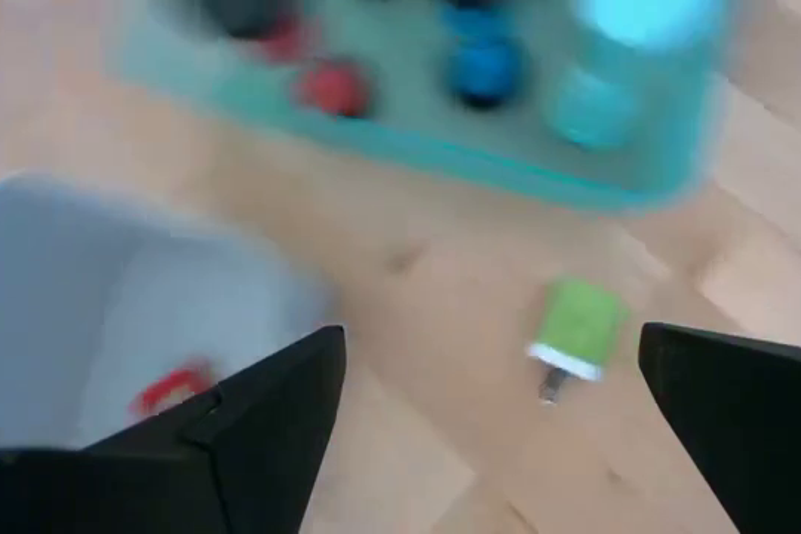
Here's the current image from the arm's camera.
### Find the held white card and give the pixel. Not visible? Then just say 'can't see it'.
can't see it

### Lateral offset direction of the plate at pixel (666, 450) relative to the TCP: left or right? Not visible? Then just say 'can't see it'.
can't see it

